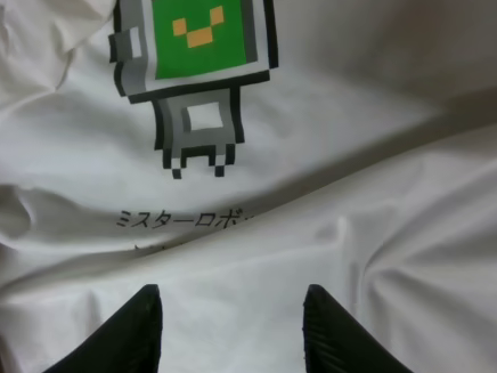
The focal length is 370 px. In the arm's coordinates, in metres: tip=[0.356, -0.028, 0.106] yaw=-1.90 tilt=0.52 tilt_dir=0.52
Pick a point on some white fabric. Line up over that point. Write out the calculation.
White fabric: pixel (446, 238)
Where the gripper would land: (318, 225)
Error right in the picture ≈ 0.062 m
Error up in the picture ≈ -0.001 m
Picture right, in the arm's axes = (cos(yaw), sin(yaw)) = (cos(-1.90), sin(-1.90)) = (-0.323, -0.946)
Picture up, in the arm's axes = (-sin(yaw), cos(yaw)) = (0.946, -0.323)
Move = error right × picture right + error up × picture up = 0.062 × (-0.323, -0.946) + (-0.001) × (0.946, -0.323) = (-0.021, -0.058) m
Goal = tip + move = (0.356, -0.028) + (-0.021, -0.058) = (0.335, -0.086) m
Length of the move = √((-0.021)² + (-0.058)²) = 0.062 m
Already lined up (within 0.02 m)? 0.062 ≥ 0.02, so no
